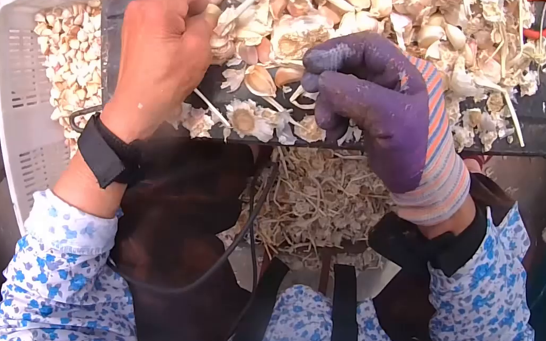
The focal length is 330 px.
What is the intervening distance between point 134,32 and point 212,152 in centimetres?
30.8

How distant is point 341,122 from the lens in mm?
225

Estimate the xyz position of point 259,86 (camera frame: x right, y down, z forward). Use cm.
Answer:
(-1.1, -7.2, 27.2)

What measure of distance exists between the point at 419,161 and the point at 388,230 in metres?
0.11

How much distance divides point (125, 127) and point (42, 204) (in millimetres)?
91

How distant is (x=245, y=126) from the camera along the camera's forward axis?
0.29 meters

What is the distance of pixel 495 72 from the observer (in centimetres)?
24.0

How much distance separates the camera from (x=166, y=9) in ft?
0.61

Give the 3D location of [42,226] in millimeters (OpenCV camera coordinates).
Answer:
(-164, 48, 192)

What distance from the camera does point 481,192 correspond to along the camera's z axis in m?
0.34

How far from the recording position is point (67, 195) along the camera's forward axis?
7.90 inches

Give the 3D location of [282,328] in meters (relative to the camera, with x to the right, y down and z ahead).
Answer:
(0.017, 0.190, 0.360)

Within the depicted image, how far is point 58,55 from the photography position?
533 millimetres

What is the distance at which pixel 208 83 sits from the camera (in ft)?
0.95

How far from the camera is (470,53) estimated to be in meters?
0.24
